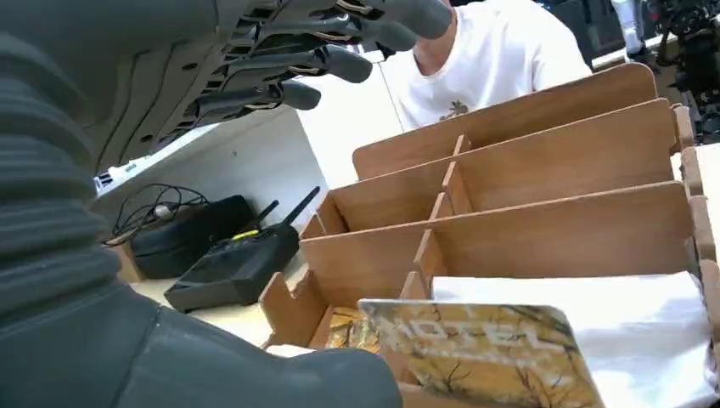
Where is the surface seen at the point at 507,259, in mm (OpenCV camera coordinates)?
(63, 24, 163)

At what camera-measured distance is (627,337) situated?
4.48 inches

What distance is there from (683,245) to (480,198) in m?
0.094

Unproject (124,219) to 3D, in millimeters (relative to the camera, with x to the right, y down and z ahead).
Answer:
(-639, 37, 953)

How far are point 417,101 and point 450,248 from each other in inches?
29.26

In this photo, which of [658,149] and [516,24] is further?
[516,24]

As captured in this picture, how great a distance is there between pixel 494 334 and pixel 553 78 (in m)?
0.731

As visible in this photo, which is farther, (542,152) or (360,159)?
(360,159)

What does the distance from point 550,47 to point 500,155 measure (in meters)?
0.625

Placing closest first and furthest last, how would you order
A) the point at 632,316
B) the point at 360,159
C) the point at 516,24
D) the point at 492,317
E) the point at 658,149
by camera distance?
the point at 492,317 < the point at 632,316 < the point at 658,149 < the point at 360,159 < the point at 516,24

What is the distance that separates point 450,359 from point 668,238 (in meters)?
0.094

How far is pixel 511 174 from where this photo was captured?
0.192 metres

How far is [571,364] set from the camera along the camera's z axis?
7.7 cm

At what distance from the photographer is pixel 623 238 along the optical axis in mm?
135

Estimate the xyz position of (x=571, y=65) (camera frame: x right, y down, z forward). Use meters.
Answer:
(0.384, -0.263, 0.672)

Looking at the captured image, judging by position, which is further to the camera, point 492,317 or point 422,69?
point 422,69

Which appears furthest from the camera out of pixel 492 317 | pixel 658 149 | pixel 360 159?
pixel 360 159

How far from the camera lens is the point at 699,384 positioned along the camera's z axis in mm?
98

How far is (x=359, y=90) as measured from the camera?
1.629 feet

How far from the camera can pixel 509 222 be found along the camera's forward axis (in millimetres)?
155

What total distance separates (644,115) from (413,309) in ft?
0.457

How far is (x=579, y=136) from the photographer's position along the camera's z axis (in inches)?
6.66

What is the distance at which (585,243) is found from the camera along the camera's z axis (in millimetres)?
143
